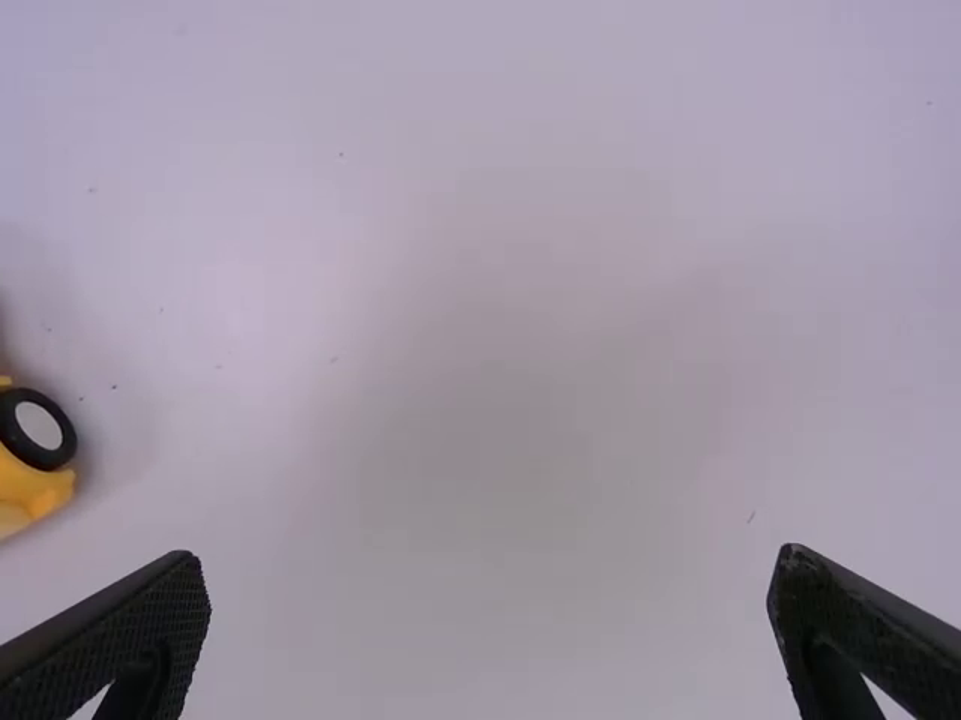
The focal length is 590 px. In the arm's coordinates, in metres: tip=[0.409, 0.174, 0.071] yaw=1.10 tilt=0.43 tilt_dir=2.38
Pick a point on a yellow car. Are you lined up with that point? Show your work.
Yellow car: at (38, 435)
Spot straight below the gripper: (446, 455)
Offset right in the picture ≈ -0.121 m
Offset up in the picture ≈ 0.013 m
Picture right, in the arm's axes = (cos(yaw), sin(yaw)) = (cos(1.10), sin(1.10)) = (0.454, 0.891)
Picture up, in the arm's axes = (-sin(yaw), cos(yaw)) = (-0.891, 0.454)
Move = offset right × picture right + offset up × picture up = -0.121 × (0.454, 0.891) + 0.013 × (-0.891, 0.454) = (-0.067, -0.102) m
Goal = tip + move = (0.409, 0.174) + (-0.067, -0.102) = (0.342, 0.072) m
Distance to move = √((-0.067)² + (-0.102)²) = 0.122 m
Lined up (within 0.02 m)? 0.122 ≥ 0.02, so no
